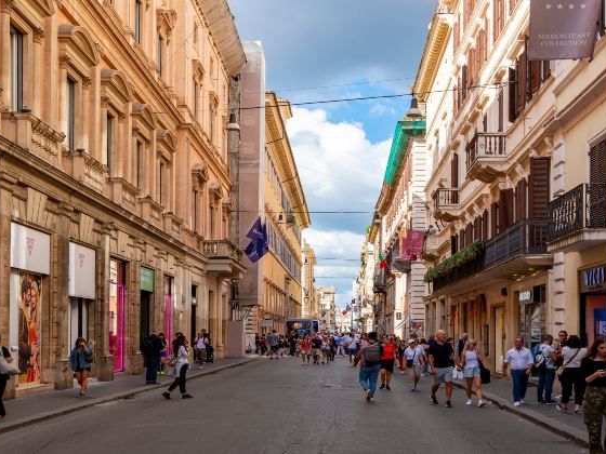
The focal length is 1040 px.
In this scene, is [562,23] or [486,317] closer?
[562,23]

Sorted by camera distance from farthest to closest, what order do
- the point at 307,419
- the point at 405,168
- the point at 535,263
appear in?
the point at 405,168 > the point at 535,263 > the point at 307,419

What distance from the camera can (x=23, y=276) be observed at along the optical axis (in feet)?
77.7

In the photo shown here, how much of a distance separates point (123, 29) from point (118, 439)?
20440mm

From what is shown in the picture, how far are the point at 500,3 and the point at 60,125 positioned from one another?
14905 millimetres

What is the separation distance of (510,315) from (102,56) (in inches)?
585

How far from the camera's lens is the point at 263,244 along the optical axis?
5137 centimetres

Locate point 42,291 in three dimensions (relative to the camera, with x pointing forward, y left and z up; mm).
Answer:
(25233, 6283, -1555)

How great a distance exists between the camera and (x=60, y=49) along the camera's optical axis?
2631 cm

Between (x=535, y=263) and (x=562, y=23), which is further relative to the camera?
(x=535, y=263)

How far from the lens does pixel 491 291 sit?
3652 centimetres

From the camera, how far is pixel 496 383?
3070cm

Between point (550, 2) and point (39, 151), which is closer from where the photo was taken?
point (550, 2)

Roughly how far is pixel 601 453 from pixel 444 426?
5.49 m

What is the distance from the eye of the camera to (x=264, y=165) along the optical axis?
72.8 metres

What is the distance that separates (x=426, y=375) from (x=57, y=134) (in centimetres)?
1733

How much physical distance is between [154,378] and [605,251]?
43.5 feet

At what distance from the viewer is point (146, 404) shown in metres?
22.0

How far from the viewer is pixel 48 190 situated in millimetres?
24693

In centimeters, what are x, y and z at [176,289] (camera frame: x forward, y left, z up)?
(4263, 516, -255)

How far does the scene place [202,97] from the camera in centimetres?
4924

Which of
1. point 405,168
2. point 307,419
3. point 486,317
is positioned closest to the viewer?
point 307,419

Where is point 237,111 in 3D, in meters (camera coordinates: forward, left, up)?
(64.13, 4.04, 7.12)
